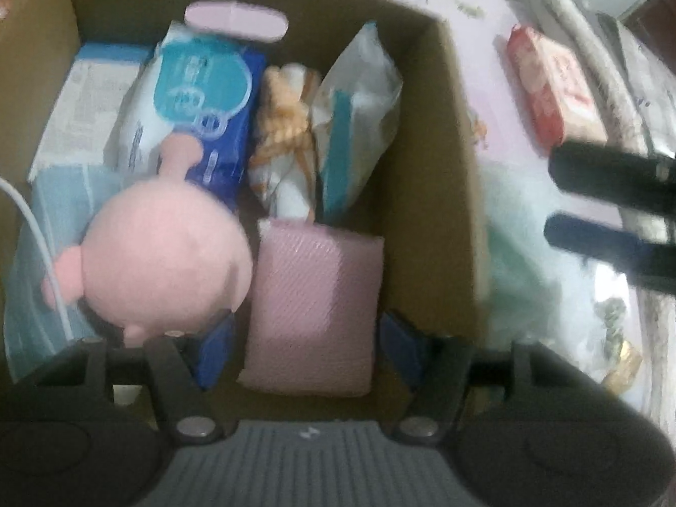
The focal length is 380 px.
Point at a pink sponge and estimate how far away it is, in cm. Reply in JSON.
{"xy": [315, 309], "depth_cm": 22.8}
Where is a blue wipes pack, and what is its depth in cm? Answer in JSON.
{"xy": [199, 102], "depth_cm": 22.8}
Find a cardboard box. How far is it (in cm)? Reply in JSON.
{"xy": [431, 198], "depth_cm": 21.3}
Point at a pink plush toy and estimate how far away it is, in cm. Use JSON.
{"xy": [163, 258], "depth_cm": 17.4}
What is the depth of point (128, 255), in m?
0.169
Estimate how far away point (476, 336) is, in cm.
16.1
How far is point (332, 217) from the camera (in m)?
0.259
